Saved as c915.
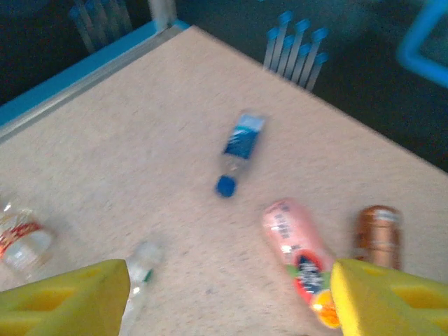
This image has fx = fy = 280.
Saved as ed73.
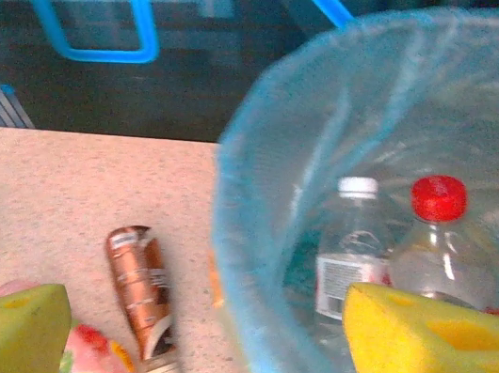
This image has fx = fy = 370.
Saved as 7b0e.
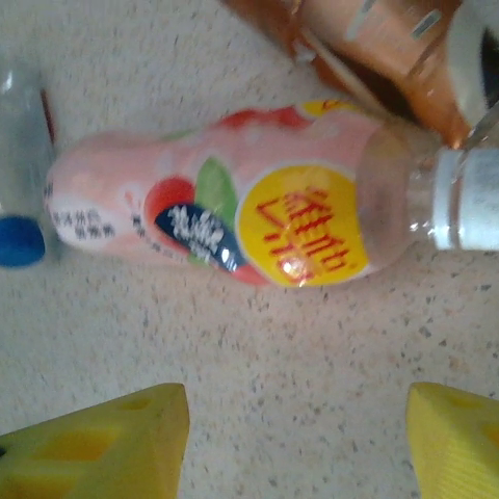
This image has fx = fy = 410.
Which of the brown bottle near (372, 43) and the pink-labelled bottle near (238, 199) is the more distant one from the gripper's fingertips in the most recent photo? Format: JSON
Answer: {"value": "brown bottle"}
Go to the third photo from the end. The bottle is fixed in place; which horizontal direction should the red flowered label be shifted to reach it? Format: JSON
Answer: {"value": "right"}
